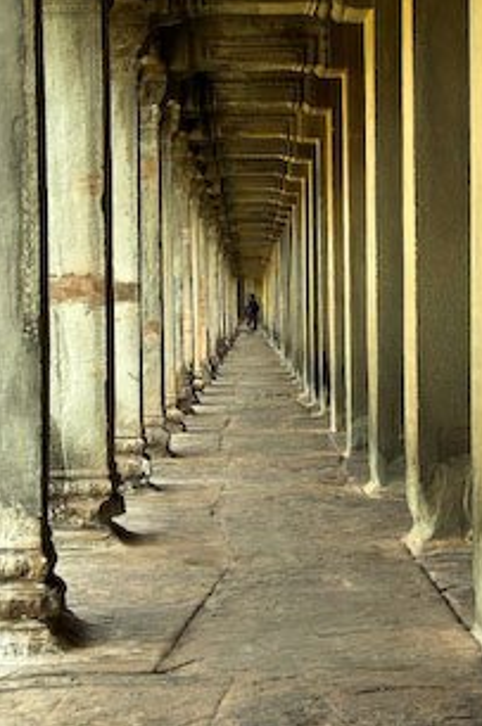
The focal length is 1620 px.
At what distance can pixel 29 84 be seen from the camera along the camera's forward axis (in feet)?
23.5

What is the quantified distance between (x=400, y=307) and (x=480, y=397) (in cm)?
533

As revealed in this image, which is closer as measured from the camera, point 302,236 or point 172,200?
point 172,200

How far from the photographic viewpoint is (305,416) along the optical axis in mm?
22072

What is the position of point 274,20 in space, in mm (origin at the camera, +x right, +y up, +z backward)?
(335, 3455, -16242)

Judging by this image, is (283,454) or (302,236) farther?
(302,236)

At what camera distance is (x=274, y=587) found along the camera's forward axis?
859 cm

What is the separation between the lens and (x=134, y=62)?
1350 cm

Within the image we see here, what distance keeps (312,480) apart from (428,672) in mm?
7369

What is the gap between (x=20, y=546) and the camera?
23.5 ft

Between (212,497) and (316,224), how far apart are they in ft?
39.7

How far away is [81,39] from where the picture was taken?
33.4 ft

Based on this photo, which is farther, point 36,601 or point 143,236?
point 143,236

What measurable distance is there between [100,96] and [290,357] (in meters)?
27.1

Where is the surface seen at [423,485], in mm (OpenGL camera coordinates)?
(1099, -734, -9771)

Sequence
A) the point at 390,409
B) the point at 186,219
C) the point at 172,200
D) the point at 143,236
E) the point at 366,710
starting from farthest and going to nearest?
1. the point at 186,219
2. the point at 172,200
3. the point at 143,236
4. the point at 390,409
5. the point at 366,710

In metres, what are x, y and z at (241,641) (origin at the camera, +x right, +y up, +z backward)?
(0.00, -1.22, -7.12)

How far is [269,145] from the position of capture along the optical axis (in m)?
27.1

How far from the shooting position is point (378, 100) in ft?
39.8

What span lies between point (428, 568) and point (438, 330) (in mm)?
1473

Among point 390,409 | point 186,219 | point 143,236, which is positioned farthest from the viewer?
point 186,219

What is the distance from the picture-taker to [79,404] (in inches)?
402

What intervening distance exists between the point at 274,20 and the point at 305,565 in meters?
8.34
